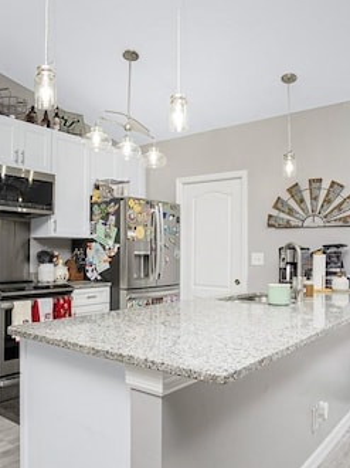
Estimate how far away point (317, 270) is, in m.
3.52
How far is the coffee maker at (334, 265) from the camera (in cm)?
384.8
